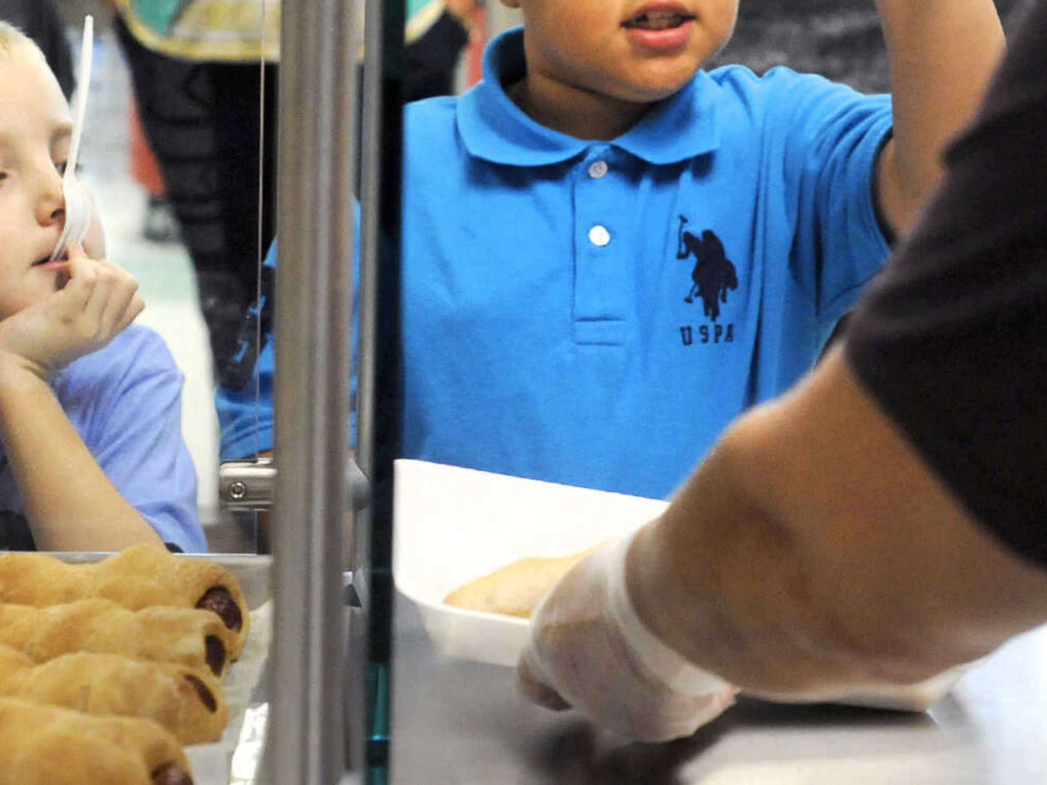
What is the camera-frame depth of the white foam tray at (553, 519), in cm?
263.1
